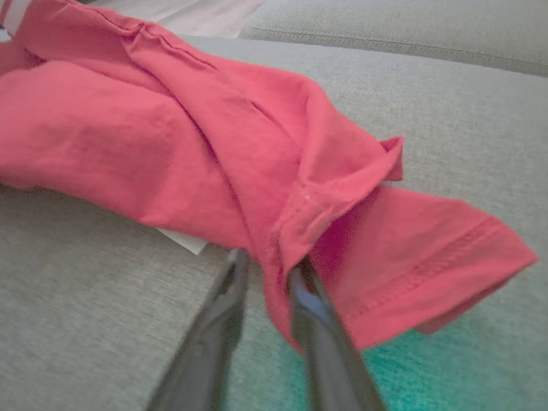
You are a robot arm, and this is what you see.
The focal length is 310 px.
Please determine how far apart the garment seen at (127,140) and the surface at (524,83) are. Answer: about 29.7 cm
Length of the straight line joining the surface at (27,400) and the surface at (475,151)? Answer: about 23.2 cm
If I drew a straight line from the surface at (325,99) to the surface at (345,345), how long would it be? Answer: about 11.3 cm
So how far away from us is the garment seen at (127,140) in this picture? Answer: about 12.5 cm
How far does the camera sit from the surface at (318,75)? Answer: about 23.9 cm
